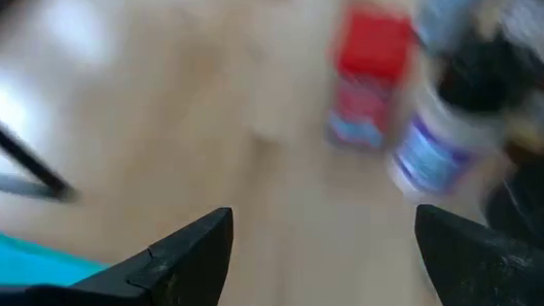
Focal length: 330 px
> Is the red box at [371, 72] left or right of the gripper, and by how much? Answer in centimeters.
3.8 cm right
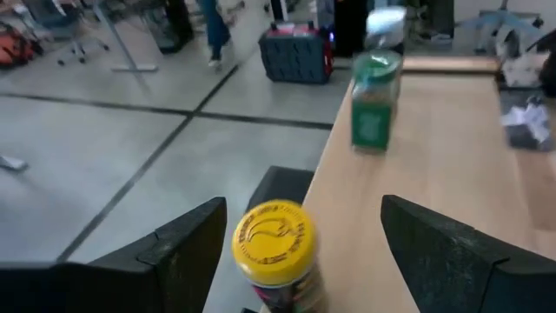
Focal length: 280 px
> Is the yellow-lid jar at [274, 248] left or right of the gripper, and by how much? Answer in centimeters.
1.3 cm left
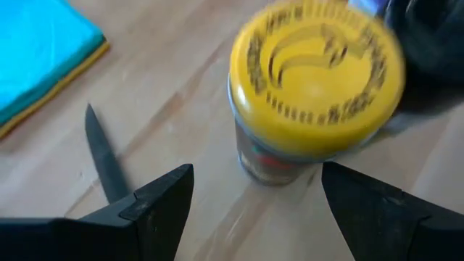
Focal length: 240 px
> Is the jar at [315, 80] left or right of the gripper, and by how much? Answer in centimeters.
1.4 cm right
